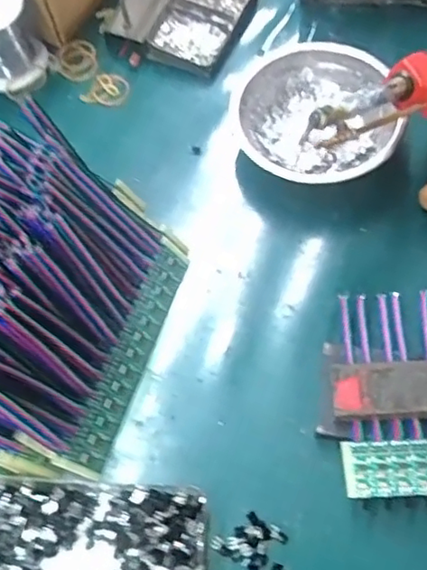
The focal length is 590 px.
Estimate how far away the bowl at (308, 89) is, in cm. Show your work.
Endpoints: (231, 117), (403, 118)
Physical span ≈ 13.2 cm
Span in pixels = sqrt((403 - 231)^2 + (118 - 117)^2) = 172 px
Depth = focal length * physical span / span in pixels = 590 * 13.2 / 172 = 45.3 cm
